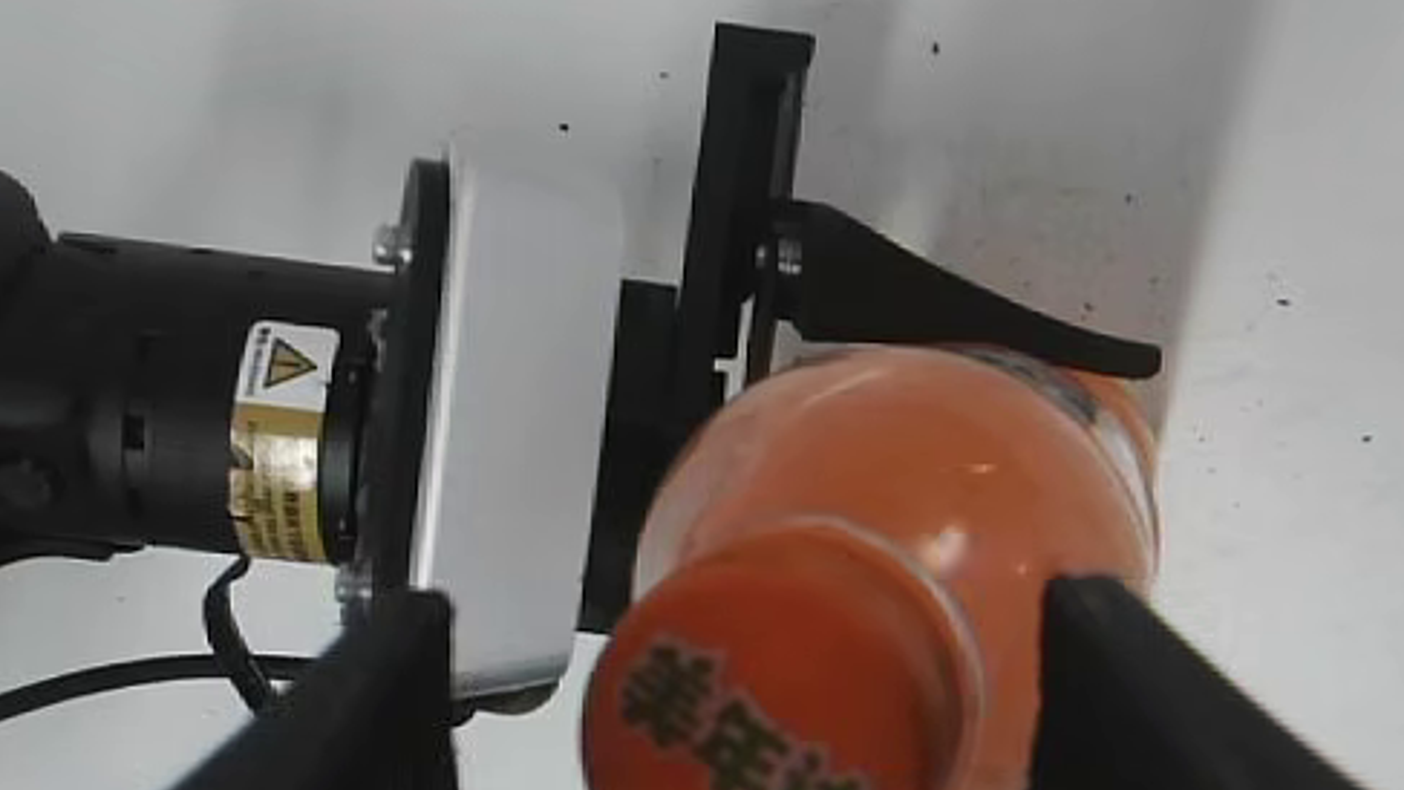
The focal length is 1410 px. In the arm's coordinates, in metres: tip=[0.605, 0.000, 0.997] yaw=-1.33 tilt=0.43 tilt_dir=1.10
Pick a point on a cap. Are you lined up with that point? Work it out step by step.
Cap: at (774, 736)
Spot straight below the gripper: (748, 685)
Error right in the picture ≈ 0.007 m
Error up in the picture ≈ 0.001 m
Picture right, in the arm's axes = (cos(yaw), sin(yaw)) = (cos(-1.33), sin(-1.33)) = (0.238, -0.971)
Picture up, in the arm's axes = (-sin(yaw), cos(yaw)) = (0.971, 0.238)
Move = error right × picture right + error up × picture up = 0.007 × (0.238, -0.971) + 0.001 × (0.971, 0.238) = (0.003, -0.007) m
New position = tip + move = (0.605, 0.000) + (0.003, -0.007) = (0.608, -0.007) m
Length of the move = √(0.003² + (-0.007)²) = 0.008 m
Lined up (within 0.02 m)? 0.008 < 0.02, so yes
